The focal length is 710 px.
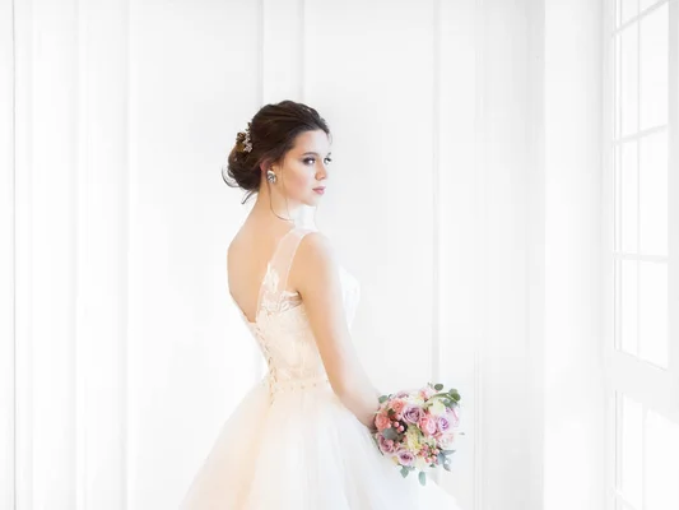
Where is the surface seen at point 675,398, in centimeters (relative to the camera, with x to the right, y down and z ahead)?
(96, 41, 203)

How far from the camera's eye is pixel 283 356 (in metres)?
2.09

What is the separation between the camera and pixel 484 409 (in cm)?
277

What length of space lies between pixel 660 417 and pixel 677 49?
1.10 metres

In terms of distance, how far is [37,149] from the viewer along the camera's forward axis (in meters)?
2.74

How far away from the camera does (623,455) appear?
2470mm

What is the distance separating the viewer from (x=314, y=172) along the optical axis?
2254 millimetres

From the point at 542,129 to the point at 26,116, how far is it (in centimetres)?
195

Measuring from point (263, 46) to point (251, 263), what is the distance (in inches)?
40.7

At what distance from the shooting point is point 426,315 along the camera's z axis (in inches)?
110

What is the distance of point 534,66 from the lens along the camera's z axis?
8.72ft

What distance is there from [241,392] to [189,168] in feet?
2.94

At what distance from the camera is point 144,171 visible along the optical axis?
276 cm

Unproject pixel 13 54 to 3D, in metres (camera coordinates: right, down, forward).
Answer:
(-1.26, -0.77, 2.74)

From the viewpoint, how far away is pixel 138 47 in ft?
9.01

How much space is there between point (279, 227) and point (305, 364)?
1.35 feet

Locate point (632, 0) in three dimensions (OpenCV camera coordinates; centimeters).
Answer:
(98, -85, 238)

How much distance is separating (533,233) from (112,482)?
1885 mm
